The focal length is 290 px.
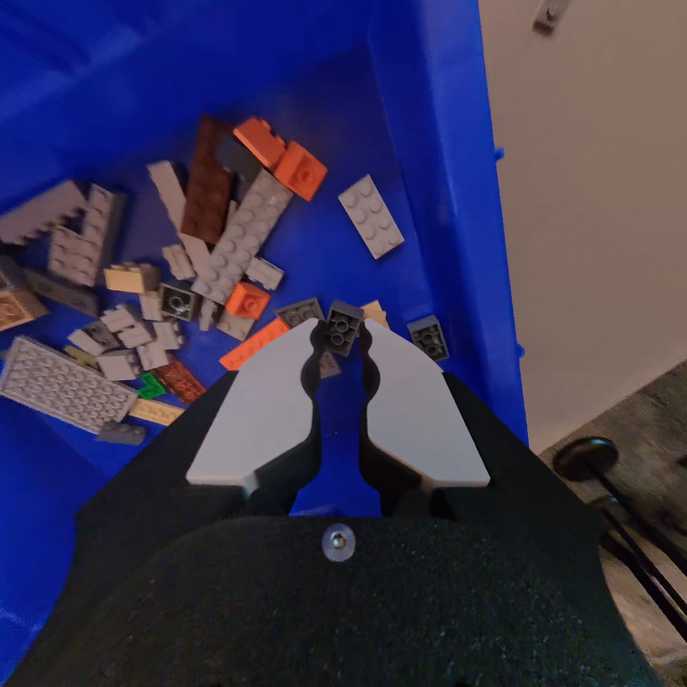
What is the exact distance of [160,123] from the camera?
0.369 ft

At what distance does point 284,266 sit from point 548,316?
0.150 metres

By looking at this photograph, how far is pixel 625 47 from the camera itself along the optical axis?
0.372 ft

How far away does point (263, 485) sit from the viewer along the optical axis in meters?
0.064

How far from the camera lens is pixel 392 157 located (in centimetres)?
12.7

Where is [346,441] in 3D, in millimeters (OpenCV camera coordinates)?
(2, 65, 192)

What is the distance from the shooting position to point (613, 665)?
0.040m

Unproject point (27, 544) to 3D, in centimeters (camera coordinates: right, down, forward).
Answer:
(-18.5, 11.8, 16.9)

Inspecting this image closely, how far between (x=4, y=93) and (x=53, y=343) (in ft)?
0.449

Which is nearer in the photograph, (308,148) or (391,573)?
(391,573)

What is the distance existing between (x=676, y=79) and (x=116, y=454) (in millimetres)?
363

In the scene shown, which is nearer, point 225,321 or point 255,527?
point 255,527

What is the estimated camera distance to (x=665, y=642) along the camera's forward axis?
1870 millimetres

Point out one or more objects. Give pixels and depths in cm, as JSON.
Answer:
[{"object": "blue bin", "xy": [427, 186], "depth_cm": 11.0}, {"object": "dark grey brick", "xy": [343, 326], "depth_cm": 13.9}]

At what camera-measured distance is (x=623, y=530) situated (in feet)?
4.170

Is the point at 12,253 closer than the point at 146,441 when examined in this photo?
Yes

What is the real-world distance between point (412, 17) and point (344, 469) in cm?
19.2

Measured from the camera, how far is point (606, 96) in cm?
12.0
